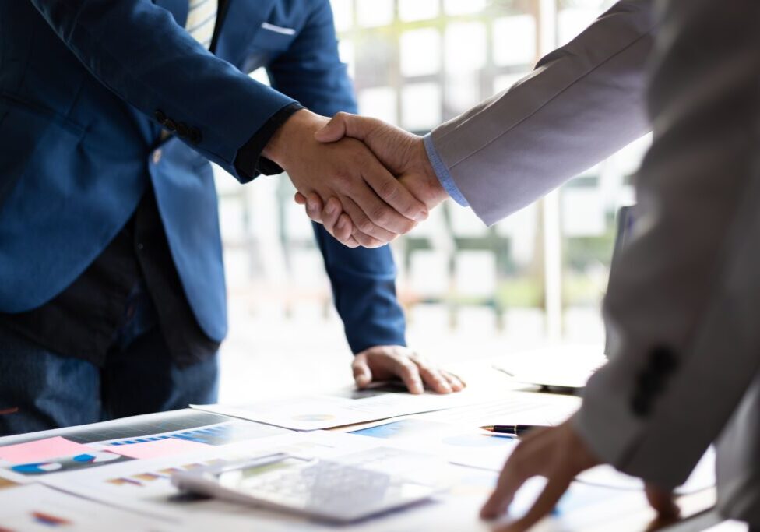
the blue shirt cuff @ [443, 172] rearward offset from the ballpoint pen @ [511, 428] (feet) = 1.1
the pink paper @ [158, 448] distance from lens (feet) = 4.1
distant one of the calculator @ [307, 487], point [485, 138] = point [485, 138]
further back: point [663, 378] or the document on table @ [342, 409] = document on table @ [342, 409]
point [117, 226] range from camera (feet) = 5.4
